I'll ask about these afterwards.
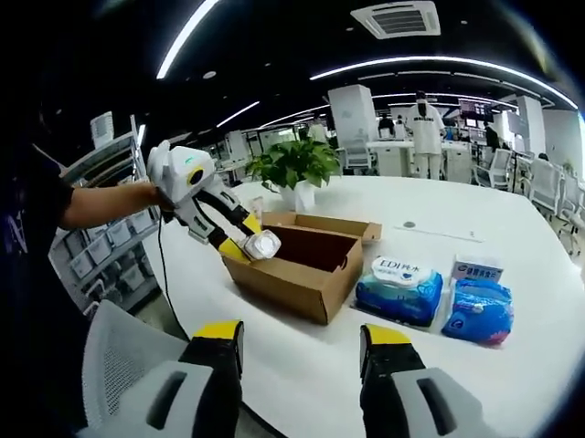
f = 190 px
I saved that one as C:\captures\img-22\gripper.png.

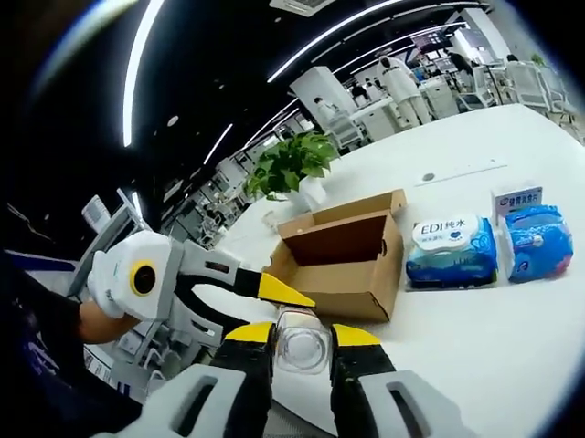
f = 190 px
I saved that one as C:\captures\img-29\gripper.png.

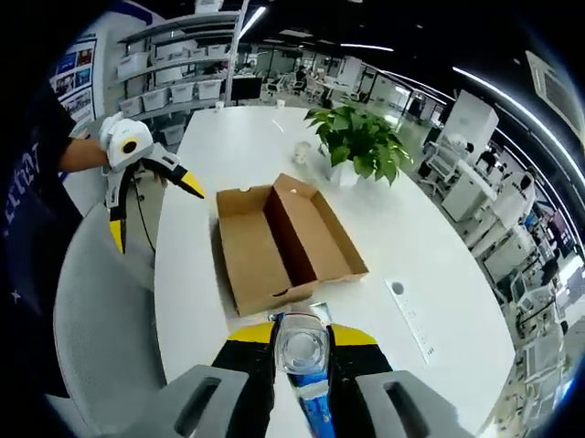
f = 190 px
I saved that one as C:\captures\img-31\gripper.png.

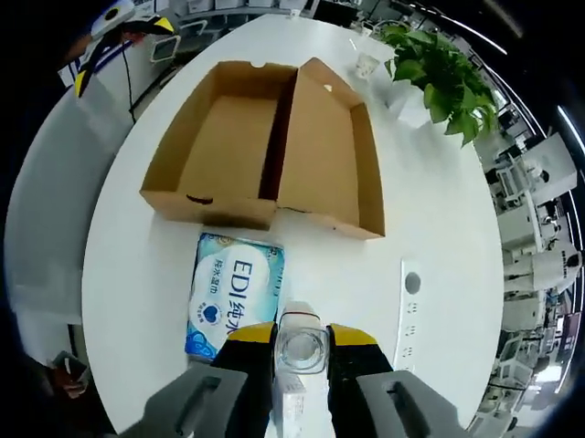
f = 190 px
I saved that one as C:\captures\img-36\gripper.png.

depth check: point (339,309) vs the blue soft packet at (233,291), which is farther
point (339,309)
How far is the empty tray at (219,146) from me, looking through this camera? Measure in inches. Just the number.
11
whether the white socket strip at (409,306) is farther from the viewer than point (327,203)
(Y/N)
Y
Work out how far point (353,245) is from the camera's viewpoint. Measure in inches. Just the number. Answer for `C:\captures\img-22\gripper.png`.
15
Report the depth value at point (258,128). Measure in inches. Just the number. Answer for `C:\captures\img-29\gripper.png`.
208
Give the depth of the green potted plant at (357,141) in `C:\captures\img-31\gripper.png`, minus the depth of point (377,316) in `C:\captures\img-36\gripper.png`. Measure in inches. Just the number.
11
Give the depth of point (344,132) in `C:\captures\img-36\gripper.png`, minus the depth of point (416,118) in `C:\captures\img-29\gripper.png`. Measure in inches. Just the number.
-66
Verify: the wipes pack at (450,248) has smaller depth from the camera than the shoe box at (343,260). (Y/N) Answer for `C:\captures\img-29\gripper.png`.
Y
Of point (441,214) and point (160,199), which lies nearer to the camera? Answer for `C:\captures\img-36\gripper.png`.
point (160,199)
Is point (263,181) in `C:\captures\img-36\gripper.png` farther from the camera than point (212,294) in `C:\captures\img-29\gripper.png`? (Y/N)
N
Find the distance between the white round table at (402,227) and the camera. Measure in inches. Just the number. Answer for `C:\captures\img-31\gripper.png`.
26
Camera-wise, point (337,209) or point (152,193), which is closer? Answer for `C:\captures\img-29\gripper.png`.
point (337,209)
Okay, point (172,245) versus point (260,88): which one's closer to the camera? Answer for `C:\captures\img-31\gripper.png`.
point (172,245)
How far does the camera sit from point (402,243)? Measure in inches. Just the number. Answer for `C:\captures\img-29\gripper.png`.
13
